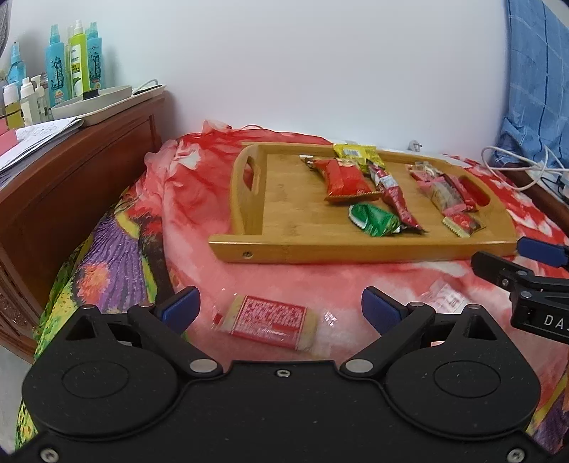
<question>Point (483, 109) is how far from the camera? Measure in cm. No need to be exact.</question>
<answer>Roughly 56 centimeters.</answer>
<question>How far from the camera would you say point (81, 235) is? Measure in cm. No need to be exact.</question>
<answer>Roughly 28 centimeters.</answer>
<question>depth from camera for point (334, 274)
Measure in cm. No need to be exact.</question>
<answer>Roughly 22 centimeters.</answer>
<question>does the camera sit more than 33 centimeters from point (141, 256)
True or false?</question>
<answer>False.</answer>
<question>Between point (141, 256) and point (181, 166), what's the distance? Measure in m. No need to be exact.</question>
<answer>Roughly 0.22 meters.</answer>
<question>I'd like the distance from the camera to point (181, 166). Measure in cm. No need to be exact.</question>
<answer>Roughly 40 centimeters.</answer>
